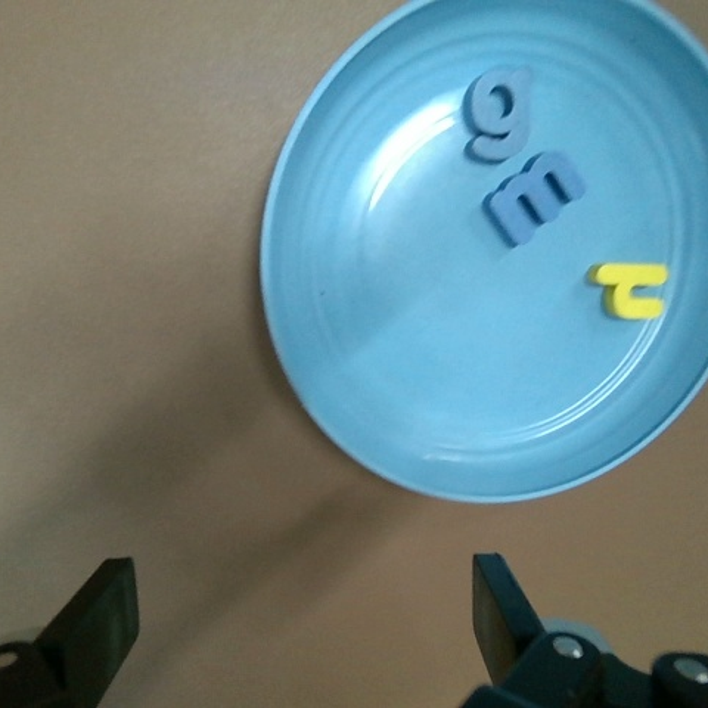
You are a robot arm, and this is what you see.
Would you say the light blue plate at x=357, y=369 is left or right of the gripper? right
left or right to line up w/ the yellow letter at x=630, y=289? right
What's the distance to the light blue plate at x=357, y=369 from the camera position? 23.0 centimetres
What vertical correction in the tool frame aligns the tool tip with the yellow letter at x=630, y=289? 7.8 centimetres up
